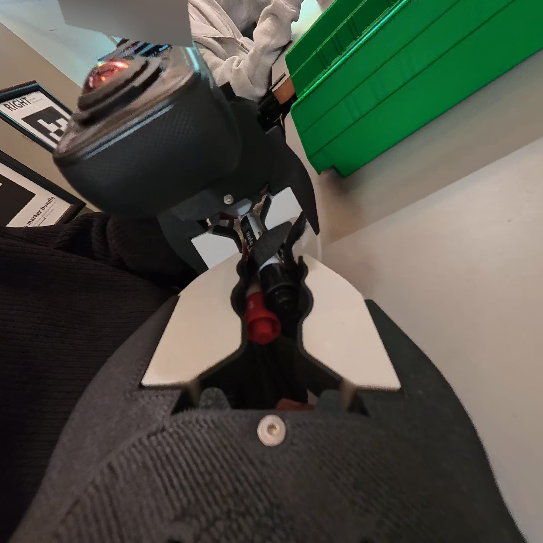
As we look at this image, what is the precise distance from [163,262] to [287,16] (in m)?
0.800

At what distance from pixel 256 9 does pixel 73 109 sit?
3359mm

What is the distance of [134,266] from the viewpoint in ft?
1.070

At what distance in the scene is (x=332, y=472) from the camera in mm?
45

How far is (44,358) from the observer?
227 millimetres

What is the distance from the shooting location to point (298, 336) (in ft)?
0.257

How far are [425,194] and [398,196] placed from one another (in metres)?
0.022

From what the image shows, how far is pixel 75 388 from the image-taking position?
0.221m

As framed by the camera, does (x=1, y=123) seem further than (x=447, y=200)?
Yes

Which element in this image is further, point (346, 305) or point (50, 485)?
point (346, 305)

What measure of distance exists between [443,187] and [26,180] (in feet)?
2.895

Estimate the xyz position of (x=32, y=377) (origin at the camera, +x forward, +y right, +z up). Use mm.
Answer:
(215, -217, -97)

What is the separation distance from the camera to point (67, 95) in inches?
110.97

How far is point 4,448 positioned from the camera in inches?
7.20

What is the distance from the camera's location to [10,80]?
245.5 cm

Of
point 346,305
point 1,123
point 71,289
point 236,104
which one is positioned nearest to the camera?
point 346,305

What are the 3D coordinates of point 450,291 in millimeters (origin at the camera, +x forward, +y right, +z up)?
(148, 115, -13)

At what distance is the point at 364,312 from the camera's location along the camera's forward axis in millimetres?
88

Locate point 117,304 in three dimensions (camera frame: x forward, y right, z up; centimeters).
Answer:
(29.0, -18.9, -4.1)

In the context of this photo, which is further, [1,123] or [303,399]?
[1,123]

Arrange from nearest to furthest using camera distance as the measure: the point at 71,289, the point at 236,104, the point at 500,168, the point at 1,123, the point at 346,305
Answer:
1. the point at 346,305
2. the point at 236,104
3. the point at 500,168
4. the point at 71,289
5. the point at 1,123

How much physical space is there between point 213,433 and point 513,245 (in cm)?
18.6

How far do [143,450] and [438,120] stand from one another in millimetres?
312
